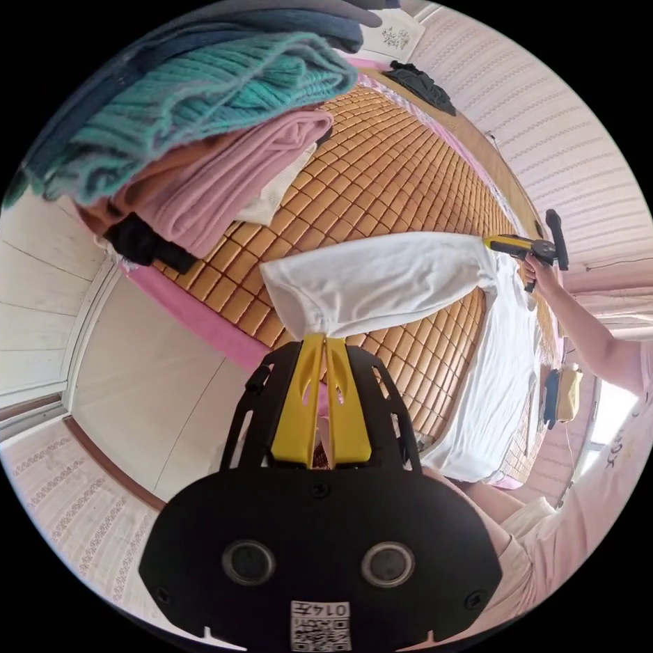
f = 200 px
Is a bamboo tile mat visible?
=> yes
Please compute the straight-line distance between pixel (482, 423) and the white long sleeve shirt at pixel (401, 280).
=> 41.3 cm
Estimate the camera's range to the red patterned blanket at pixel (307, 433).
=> red patterned blanket not found
